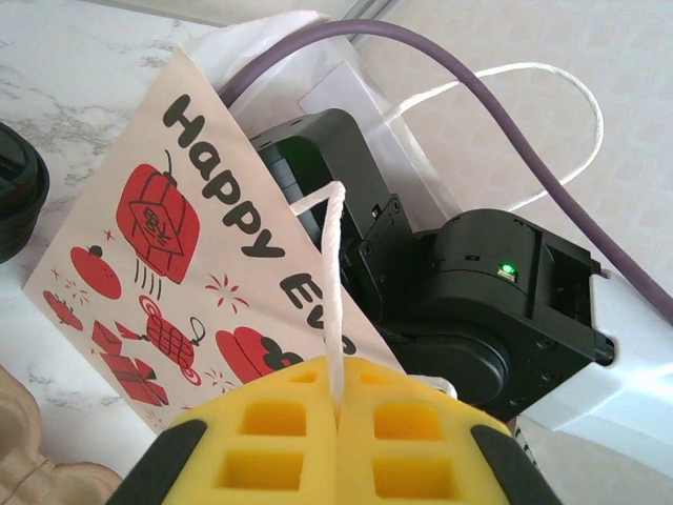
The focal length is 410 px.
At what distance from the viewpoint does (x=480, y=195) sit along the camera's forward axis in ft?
2.120

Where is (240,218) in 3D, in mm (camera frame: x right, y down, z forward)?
(-37, -13, 160)

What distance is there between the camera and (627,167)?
0.519 m

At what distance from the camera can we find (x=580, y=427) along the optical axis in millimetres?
168

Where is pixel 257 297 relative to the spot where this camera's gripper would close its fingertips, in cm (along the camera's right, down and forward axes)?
(-3.5, -1.0, 8.4)

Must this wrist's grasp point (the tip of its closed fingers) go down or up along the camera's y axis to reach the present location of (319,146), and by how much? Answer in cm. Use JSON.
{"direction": "up", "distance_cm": 6.9}

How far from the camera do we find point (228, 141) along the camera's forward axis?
14.6 cm

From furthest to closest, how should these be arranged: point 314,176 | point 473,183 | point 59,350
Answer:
point 473,183 > point 59,350 > point 314,176

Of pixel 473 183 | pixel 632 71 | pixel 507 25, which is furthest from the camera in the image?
pixel 473 183

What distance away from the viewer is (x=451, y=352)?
5.92 inches

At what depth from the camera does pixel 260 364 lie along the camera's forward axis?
20.5 cm

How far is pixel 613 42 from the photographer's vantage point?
1.639 ft

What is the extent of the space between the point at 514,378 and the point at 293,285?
9.4 cm

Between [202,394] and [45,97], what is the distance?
0.308 meters

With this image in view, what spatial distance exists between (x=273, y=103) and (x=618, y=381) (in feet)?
0.655

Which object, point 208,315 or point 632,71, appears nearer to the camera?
point 208,315

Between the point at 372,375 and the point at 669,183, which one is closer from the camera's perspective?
the point at 372,375

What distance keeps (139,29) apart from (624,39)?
0.571 metres

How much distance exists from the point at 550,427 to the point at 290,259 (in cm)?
13.1

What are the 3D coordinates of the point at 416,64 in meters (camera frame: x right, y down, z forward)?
(0.132, -0.301, 0.662)

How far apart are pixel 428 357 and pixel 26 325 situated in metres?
0.296

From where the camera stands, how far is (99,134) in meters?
0.385

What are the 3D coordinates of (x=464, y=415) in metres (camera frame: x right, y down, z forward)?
(0.021, 0.026, 0.066)

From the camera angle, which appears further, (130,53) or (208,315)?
(130,53)

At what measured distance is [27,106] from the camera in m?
0.351

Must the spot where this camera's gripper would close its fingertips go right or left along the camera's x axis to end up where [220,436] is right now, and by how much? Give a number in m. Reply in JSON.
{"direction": "left", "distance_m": 0.018}

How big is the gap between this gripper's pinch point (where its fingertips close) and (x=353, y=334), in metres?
0.064
